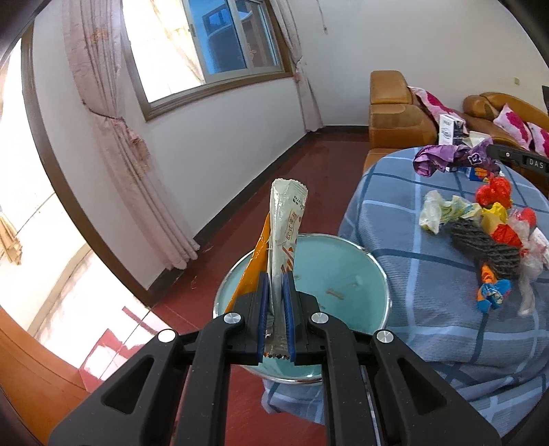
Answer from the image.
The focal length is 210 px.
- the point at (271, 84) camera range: 1705 mm
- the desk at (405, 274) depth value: 216 mm
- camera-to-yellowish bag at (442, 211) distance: 239 mm
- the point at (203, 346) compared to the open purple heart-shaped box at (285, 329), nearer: Not found
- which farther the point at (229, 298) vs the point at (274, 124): The point at (274, 124)
